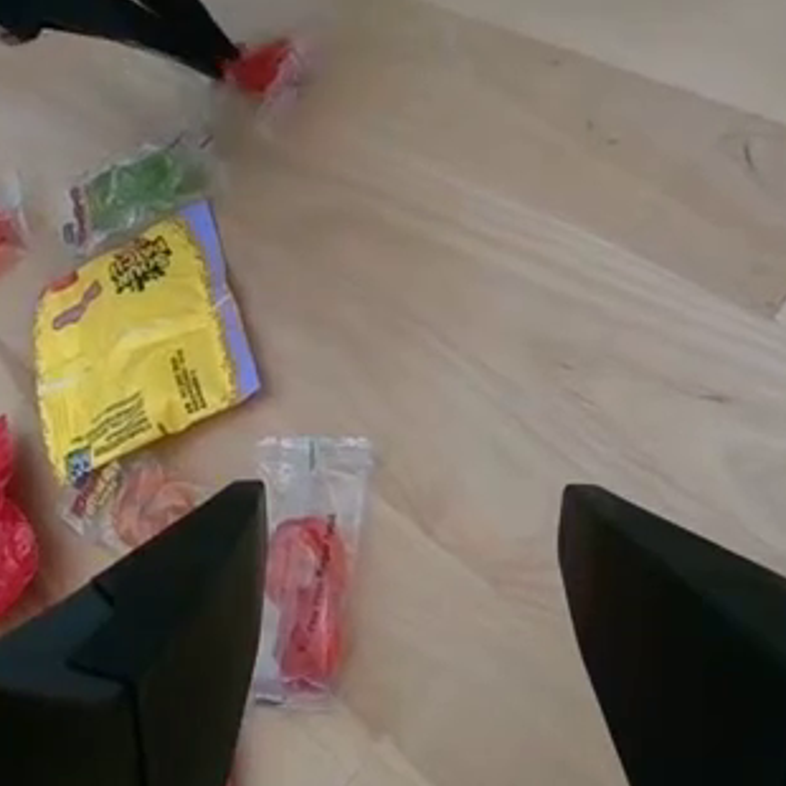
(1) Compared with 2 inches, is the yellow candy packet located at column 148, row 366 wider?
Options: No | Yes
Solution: Yes
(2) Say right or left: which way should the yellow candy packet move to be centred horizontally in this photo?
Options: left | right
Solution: right
